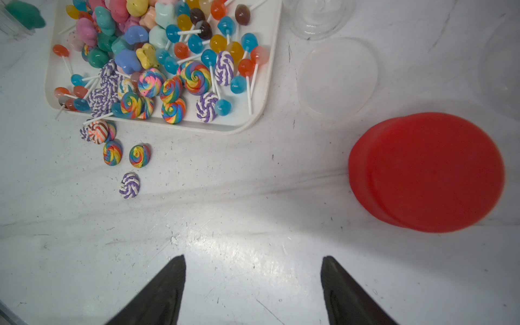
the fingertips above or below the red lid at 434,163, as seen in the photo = below
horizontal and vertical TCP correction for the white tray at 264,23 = 9 millimetres to the right, 120 millimetres up
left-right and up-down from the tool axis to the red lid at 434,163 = 100 millimetres to the right, 42 millimetres up
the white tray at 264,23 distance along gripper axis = 137 millimetres
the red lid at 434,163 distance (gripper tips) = 113 millimetres
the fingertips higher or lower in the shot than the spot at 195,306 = higher
